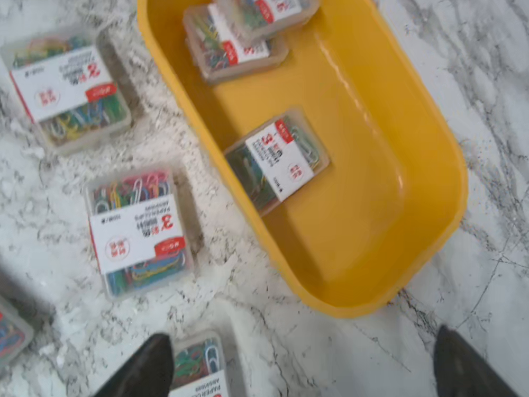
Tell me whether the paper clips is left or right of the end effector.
left
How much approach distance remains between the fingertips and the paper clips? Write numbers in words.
one hundred sixty-two millimetres
